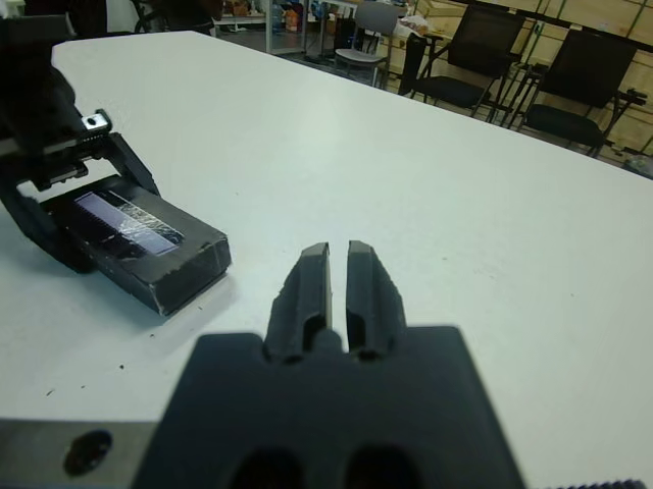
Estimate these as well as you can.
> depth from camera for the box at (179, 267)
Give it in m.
Somewhere near 0.172 metres.
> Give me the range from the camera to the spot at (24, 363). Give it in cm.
Roughly 15.0 centimetres from the viewpoint.
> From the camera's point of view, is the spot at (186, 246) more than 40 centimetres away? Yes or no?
No
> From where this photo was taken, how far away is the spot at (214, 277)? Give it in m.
Roughly 0.203 metres.
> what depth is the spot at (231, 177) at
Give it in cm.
Its depth is about 30.3 centimetres.
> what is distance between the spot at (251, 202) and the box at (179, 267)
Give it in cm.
Best guess: 12.1 centimetres.
